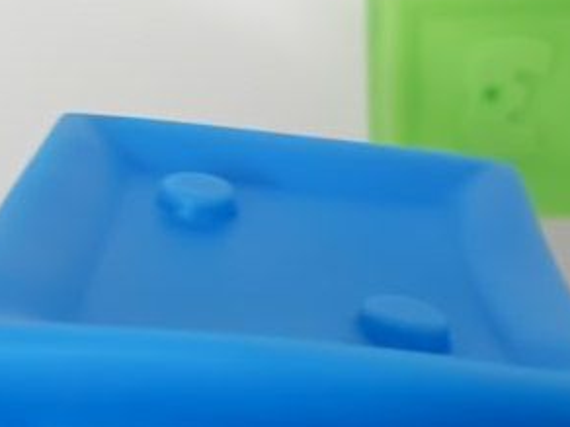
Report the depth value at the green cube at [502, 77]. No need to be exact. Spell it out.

nine inches

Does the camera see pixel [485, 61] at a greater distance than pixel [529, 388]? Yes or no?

yes

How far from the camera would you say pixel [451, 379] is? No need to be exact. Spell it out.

three inches

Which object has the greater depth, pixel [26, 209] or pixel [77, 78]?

pixel [77, 78]

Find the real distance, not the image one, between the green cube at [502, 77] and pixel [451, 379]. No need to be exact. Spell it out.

six inches

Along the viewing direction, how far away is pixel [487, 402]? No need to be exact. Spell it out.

three inches

